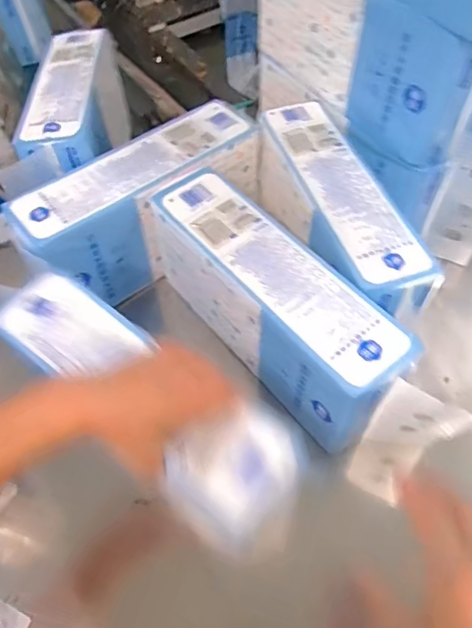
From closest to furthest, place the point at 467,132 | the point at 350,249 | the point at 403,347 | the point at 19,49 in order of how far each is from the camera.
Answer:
the point at 403,347 → the point at 350,249 → the point at 467,132 → the point at 19,49

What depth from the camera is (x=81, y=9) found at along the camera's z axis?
2039 millimetres

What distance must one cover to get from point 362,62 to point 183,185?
0.24 m

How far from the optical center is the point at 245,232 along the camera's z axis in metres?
0.53

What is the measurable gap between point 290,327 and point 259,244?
10.7cm

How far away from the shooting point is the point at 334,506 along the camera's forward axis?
766 millimetres

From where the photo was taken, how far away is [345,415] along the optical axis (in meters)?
0.46

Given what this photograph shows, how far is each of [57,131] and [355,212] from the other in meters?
0.37

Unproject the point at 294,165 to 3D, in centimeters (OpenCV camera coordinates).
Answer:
(6.8, -17.3, 57.6)

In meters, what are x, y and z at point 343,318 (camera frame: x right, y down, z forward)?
(0.101, 0.004, 0.464)

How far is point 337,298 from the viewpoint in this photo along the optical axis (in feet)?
1.55

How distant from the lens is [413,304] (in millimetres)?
506

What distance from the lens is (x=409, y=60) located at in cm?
50.9

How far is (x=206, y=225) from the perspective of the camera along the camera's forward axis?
1.751ft

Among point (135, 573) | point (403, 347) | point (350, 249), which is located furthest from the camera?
point (135, 573)

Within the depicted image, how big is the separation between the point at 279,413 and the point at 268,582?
32.6cm

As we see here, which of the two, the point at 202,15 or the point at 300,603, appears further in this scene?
the point at 202,15

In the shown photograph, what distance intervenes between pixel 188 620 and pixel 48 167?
0.66 m

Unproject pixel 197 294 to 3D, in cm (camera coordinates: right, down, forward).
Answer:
(-4.8, -2.4, 60.3)

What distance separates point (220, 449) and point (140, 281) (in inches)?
12.81

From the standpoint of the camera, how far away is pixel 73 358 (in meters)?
0.46

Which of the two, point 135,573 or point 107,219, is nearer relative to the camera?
point 107,219

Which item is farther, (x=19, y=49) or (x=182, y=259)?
(x=19, y=49)
